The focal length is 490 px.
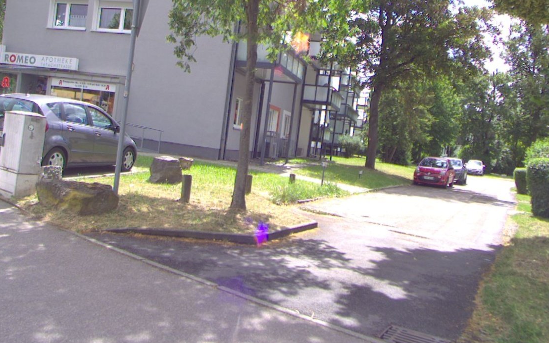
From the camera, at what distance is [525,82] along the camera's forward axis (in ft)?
189

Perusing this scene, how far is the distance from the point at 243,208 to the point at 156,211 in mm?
1356

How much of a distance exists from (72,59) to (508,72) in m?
59.1

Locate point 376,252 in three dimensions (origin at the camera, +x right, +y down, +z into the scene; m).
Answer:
(1.51, 1.15, 7.34)

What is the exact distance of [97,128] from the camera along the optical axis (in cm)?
1079

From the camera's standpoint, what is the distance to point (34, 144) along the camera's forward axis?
7.04 metres

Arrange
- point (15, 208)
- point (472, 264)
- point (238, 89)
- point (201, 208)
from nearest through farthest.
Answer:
point (15, 208), point (472, 264), point (201, 208), point (238, 89)

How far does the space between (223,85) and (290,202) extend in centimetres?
899

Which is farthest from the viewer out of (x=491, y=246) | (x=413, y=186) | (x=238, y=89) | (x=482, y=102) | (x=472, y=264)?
(x=482, y=102)

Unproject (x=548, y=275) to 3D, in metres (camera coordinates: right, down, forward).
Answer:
(3.69, 1.35, 6.76)

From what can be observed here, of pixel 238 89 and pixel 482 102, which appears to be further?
pixel 482 102

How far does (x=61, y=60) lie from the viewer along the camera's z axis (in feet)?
67.6

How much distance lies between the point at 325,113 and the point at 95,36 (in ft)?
70.7

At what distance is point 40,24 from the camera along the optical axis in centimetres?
2149

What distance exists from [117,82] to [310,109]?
16.5 m

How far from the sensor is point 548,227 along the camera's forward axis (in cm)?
1194

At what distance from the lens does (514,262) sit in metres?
7.47

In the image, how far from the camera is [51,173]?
8282 mm

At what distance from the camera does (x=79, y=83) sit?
20550mm

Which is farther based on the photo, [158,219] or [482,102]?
[482,102]

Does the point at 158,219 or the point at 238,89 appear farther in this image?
the point at 238,89

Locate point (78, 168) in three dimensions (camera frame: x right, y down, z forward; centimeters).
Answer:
(-421, -8, 1038)

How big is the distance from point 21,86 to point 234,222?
60.1 ft
